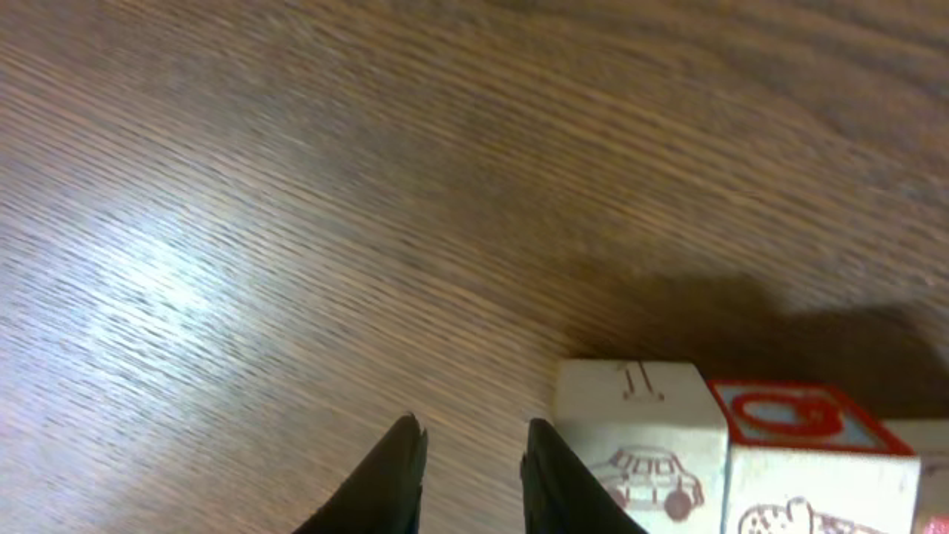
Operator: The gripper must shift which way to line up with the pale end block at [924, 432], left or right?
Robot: right
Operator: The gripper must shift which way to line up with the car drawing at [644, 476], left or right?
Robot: right
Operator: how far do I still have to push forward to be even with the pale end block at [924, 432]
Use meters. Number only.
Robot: 0.006
